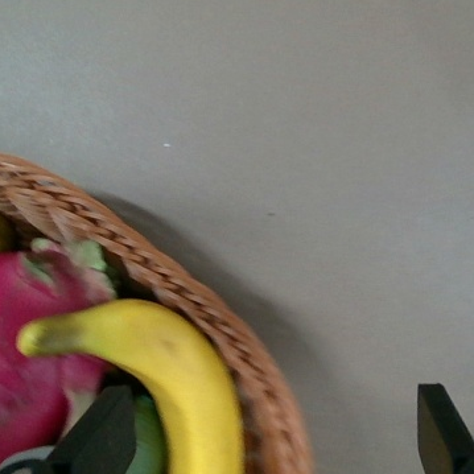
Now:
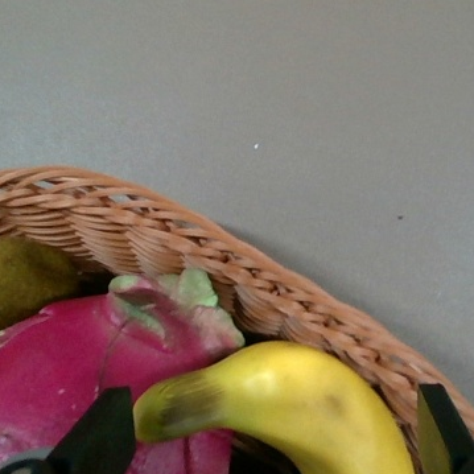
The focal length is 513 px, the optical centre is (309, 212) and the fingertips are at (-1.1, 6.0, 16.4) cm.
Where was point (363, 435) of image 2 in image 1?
[190, 370]
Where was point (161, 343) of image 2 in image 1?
[51, 292]
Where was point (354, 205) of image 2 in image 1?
[237, 200]
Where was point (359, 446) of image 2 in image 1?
[186, 378]
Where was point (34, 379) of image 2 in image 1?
out of view
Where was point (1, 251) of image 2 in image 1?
out of view
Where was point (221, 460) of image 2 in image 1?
[87, 374]
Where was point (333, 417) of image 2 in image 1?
[168, 356]
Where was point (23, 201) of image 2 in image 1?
out of view
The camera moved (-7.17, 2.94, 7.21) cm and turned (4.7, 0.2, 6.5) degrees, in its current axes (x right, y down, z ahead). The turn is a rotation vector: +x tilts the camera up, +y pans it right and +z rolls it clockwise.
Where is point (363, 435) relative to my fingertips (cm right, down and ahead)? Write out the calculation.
Same point in image 1: (190, 370)
Lens distortion: small
With the camera's turn undone = (190, 370) rotated by (-4.7, -0.2, -6.5) degrees = (206, 431)
Parallax in x = 206 - 363 = -157 px
Pixels from centre = 206 - 309 = -103 px
Depth = (focal length * move right - pixels from centre * move ahead) / parallax = (513 * (-7.17) - (-103) * 7.21) / (-157) = (-3678.21 - (-742.63)) / (-157) = -2935.58 / (-157) = 18.7 cm
Right of the camera = (x - centre x) * depth / focal length = (363 - 309) * 18.7 / 513 = 2.0 cm
Down from the camera = (y - centre y) * depth / focal length = (435 - 212) * 18.7 / 513 = 8.1 cm
Offset = (right, down, depth) - fingertips = (2.0, 8.1, 18.7) - (-1.1, 6.0, 16.4) = (3.1, 2.1, 2.3) cm
If I closed now, would that point be between the fingertips? no
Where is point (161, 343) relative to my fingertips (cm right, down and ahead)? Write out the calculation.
Same point in image 1: (51, 292)
Lens distortion: small
With the camera's turn undone = (51, 292) rotated by (-4.7, -0.2, -6.5) degrees = (57, 365)
Parallax in x = 57 - 161 = -104 px
Pixels from centre = 57 - 309 = -252 px
Depth = (focal length * move right - pixels from centre * move ahead) / parallax = (513 * (-7.17) - (-252) * 7.21) / (-104) = (-3678.21 - (-1816.92)) / (-104) = -1861.29 / (-104) = 17.9 cm
Right of the camera = (x - centre x) * depth / focal length = (161 - 309) * 17.9 / 513 = -5.2 cm
Down from the camera = (y - centre y) * depth / focal length = (343 - 212) * 17.9 / 513 = 4.6 cm
Offset = (right, down, depth) - fingertips = (-5.2, 4.6, 17.9) - (-1.1, 6.0, 16.4) = (-4.1, -1.4, 1.5) cm
If I closed now, would that point be between the fingertips? no
